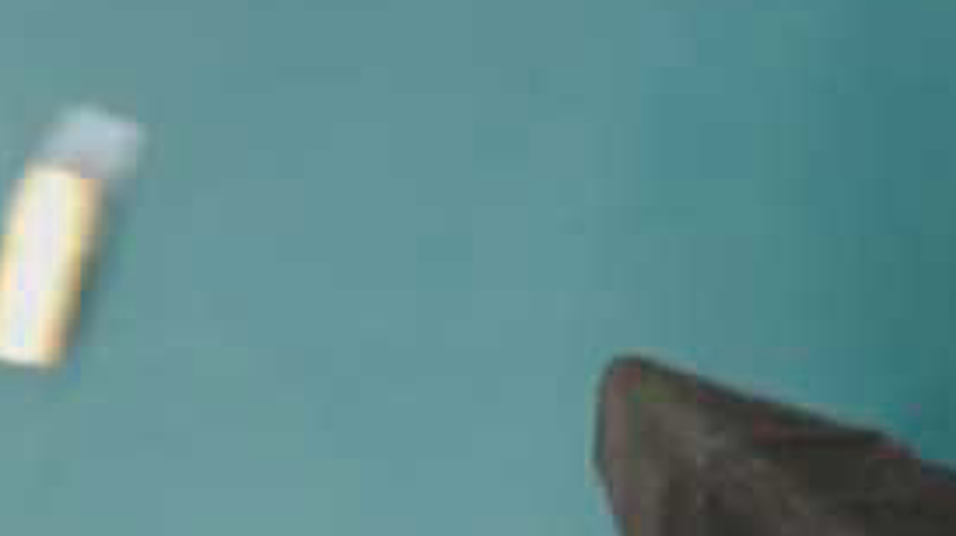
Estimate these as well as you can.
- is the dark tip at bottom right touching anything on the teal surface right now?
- No, it isn't touching any other object in view.
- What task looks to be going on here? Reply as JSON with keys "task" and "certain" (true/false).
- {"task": "possibly reaching for a small pale object on a teal surface", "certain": false}
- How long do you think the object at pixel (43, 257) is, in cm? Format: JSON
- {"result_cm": 3.6}
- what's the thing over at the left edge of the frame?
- small pale block-like object with yellowish edges
